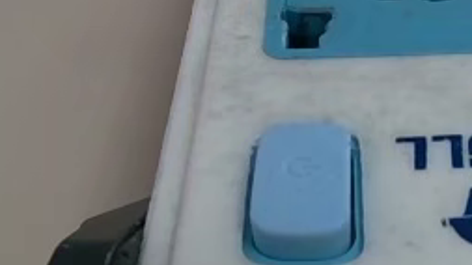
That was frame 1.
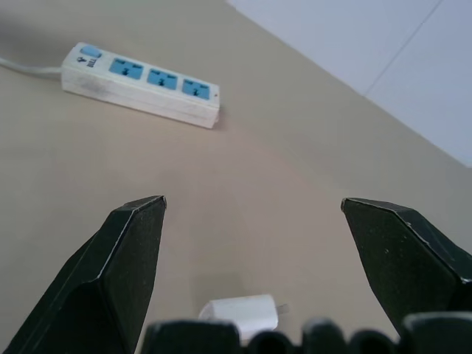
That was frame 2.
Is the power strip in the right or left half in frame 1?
Right.
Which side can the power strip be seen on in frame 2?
Left.
